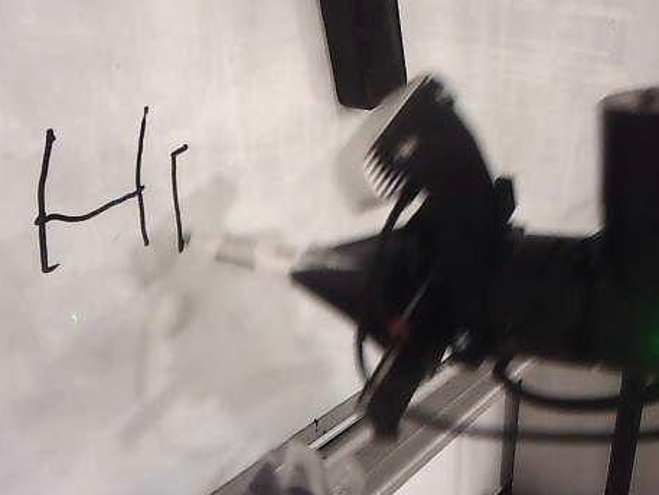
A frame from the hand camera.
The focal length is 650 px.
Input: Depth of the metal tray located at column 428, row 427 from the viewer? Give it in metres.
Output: Roughly 0.602 m from the viewpoint.
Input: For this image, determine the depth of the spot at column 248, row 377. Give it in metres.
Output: Roughly 0.483 m.
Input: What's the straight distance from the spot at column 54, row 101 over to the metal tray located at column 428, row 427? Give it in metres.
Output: Close to 0.431 m.
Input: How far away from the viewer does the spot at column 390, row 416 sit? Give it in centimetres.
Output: 25.7 cm or so.
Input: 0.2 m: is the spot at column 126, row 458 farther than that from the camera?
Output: yes
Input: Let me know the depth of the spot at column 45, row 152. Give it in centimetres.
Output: Approximately 32.1 cm.
